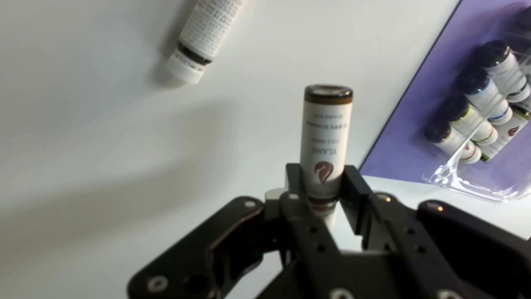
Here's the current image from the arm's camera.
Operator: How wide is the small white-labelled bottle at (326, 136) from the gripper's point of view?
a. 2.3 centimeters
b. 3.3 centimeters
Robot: a. 2.3 centimeters
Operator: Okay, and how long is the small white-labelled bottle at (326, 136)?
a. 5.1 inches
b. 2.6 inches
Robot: b. 2.6 inches
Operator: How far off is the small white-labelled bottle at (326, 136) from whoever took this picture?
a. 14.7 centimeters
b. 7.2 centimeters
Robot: a. 14.7 centimeters
